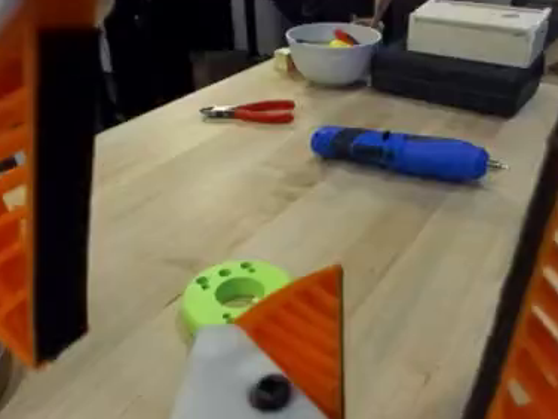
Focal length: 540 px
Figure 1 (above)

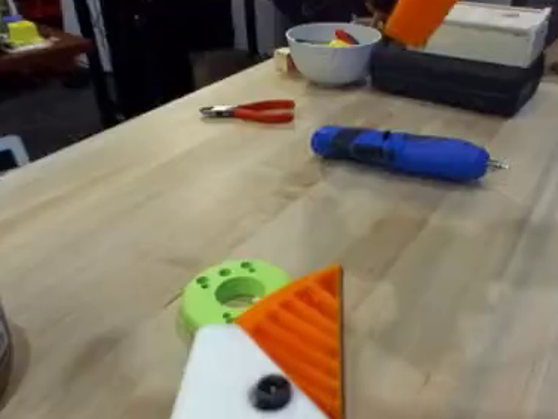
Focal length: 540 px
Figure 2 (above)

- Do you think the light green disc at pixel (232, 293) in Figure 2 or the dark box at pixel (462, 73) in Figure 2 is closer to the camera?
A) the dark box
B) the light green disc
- B
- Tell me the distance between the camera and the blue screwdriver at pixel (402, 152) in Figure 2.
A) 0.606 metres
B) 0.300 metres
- A
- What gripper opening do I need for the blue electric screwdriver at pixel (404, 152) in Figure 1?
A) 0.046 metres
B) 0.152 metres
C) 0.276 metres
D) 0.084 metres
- A
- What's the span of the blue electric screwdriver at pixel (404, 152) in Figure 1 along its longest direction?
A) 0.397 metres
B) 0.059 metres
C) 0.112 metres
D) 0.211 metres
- D
